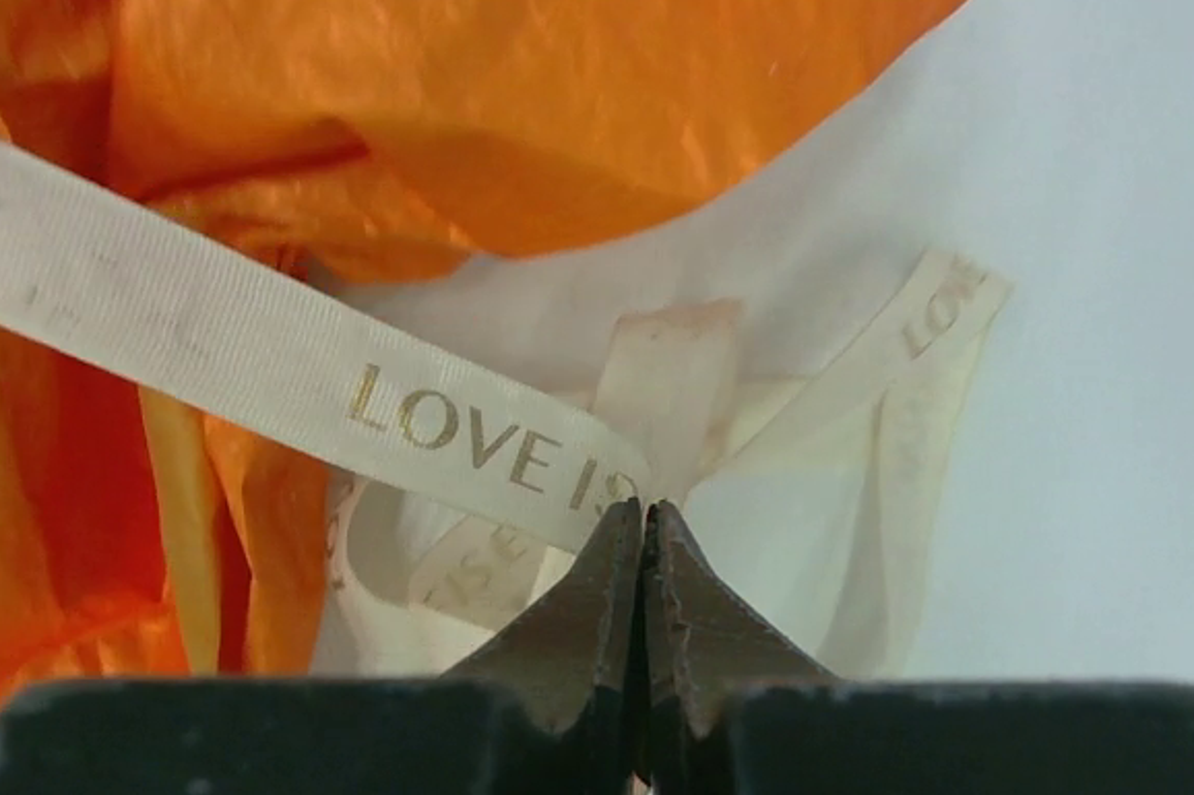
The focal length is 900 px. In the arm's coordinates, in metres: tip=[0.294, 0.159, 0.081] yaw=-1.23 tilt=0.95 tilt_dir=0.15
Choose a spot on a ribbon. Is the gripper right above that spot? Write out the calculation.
Ribbon: pixel (234, 345)
Where the gripper would land: (567, 498)
Gap right in the picture: about -0.062 m
Gap up in the picture: about 0.026 m
Picture right, in the arm's axes = (cos(yaw), sin(yaw)) = (cos(-1.23), sin(-1.23)) = (0.334, -0.942)
Picture up, in the arm's axes = (-sin(yaw), cos(yaw)) = (0.942, 0.334)
Move = gap right * picture right + gap up * picture up = -0.062 * (0.334, -0.942) + 0.026 * (0.942, 0.334) = (0.004, 0.067) m
New position = tip + move = (0.294, 0.159) + (0.004, 0.067) = (0.298, 0.226) m
Length of the move = sqrt(0.004^2 + 0.067^2) = 0.067 m
Lined up (within 0.02 m)? 0.067 >= 0.02, so no
